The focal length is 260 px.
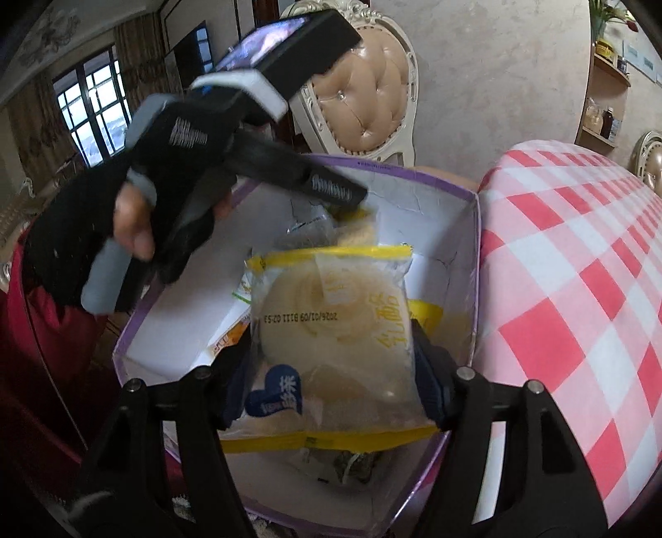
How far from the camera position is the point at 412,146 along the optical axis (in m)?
0.85

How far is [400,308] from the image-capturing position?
0.09 meters

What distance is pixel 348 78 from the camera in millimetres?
524

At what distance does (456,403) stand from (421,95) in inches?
47.51

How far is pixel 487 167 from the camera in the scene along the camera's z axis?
940mm

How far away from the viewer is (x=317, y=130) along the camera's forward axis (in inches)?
20.86

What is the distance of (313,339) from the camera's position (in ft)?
0.27

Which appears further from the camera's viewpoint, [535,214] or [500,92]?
[500,92]

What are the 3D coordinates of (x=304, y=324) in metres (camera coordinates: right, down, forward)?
(-0.010, 0.022, 0.086)

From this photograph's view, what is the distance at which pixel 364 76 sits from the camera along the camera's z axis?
55.8 centimetres

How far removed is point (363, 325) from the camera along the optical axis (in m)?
0.09

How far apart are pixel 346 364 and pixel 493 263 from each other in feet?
0.42

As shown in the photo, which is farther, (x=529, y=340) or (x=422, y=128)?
(x=422, y=128)

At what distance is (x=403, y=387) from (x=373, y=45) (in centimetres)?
81.2

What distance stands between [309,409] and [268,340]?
0.093 feet

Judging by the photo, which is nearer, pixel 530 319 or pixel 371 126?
pixel 530 319

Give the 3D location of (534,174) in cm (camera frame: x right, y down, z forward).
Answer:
(26.5, -11.3, 24.2)
